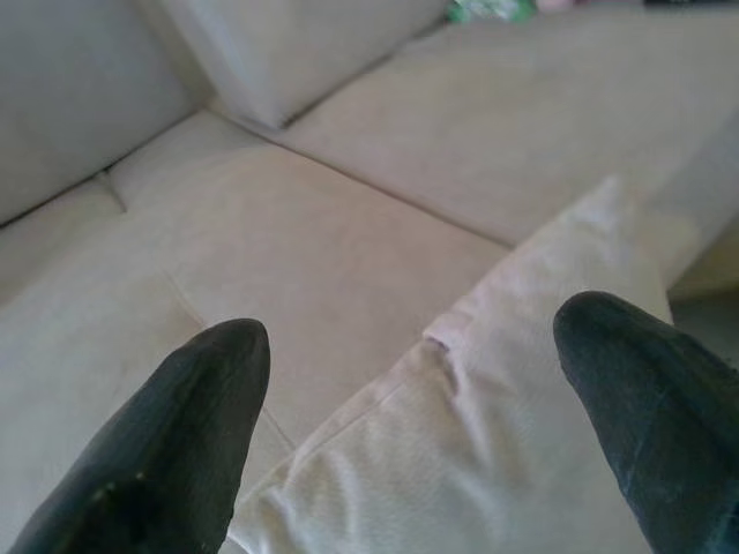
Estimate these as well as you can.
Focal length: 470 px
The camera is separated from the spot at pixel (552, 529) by 223 mm.
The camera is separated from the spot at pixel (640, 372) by 74 mm.
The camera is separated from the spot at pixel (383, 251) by 527 mm.
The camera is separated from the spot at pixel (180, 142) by 965 mm.
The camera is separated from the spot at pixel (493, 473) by 221 mm.
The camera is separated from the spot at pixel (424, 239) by 523 mm.
